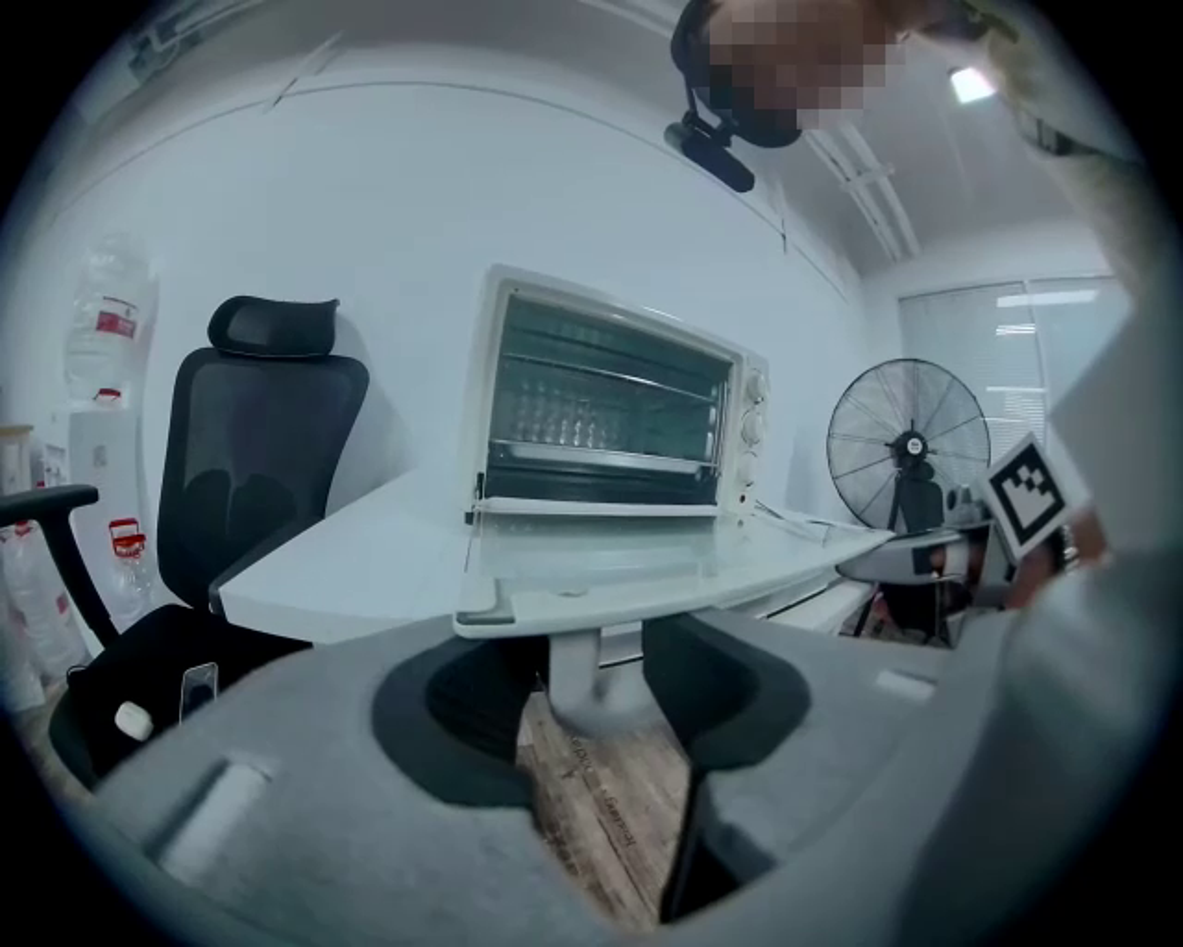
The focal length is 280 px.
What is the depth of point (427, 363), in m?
0.615
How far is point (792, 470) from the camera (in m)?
1.180
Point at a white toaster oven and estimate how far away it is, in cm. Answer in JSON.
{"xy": [601, 405], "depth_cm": 33.6}
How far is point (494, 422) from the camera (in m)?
0.288
